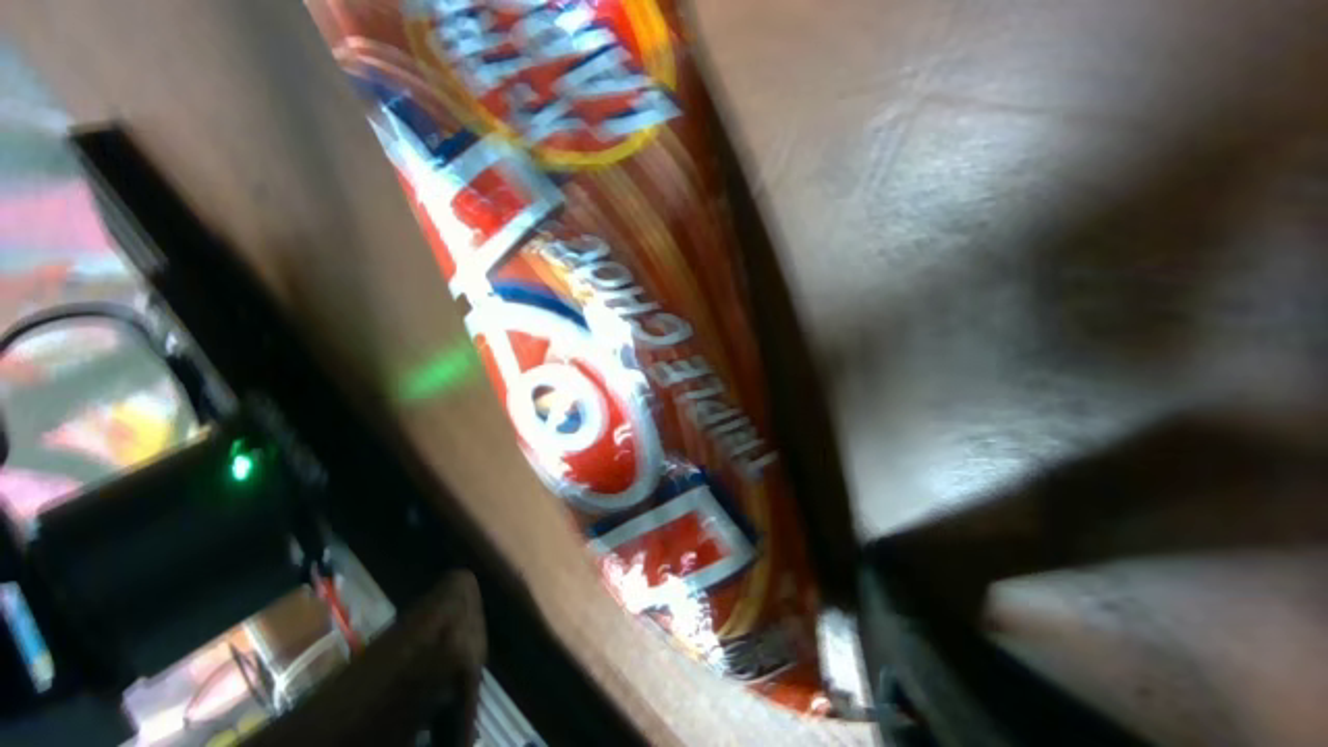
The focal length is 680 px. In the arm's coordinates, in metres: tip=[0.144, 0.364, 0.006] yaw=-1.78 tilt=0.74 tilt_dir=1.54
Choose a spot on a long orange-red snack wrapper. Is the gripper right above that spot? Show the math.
Long orange-red snack wrapper: at (536, 96)
Where the gripper would land: (656, 617)
Gap right in the picture ≈ -0.023 m
Gap up in the picture ≈ 0.066 m
Picture right, in the arm's axes = (cos(yaw), sin(yaw)) = (cos(-1.78), sin(-1.78)) = (-0.208, -0.978)
Picture up, in the arm's axes = (-sin(yaw), cos(yaw)) = (0.978, -0.208)
Move = gap right × picture right + gap up × picture up = -0.023 × (-0.208, -0.978) + 0.066 × (0.978, -0.208) = (0.069, 0.009) m
New position = tip + move = (0.144, 0.364) + (0.069, 0.009) = (0.213, 0.373) m
Distance to move = √(0.069² + 0.009²) = 0.070 m
Lined up (within 0.02 m)? 0.070 ≥ 0.02, so no
